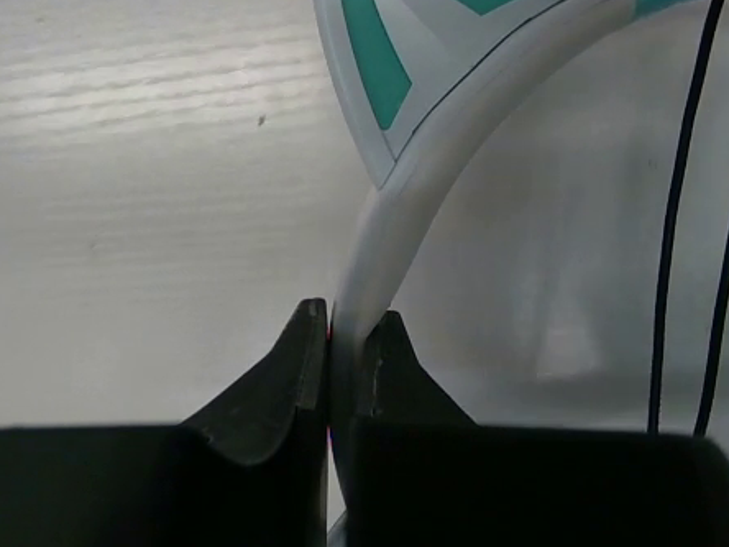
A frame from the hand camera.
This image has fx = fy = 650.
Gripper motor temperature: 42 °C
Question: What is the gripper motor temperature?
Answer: 42 °C

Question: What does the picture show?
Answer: A dark two-fingered gripper is closed around the curved pale rim of an object with a white and teal part, on a light wood-grain surface, with thin black cords at the right.

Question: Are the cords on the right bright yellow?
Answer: No, they're black.

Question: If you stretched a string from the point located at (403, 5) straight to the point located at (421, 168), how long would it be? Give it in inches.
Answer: 1 inch

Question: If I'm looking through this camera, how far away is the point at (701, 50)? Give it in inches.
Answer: 8 inches

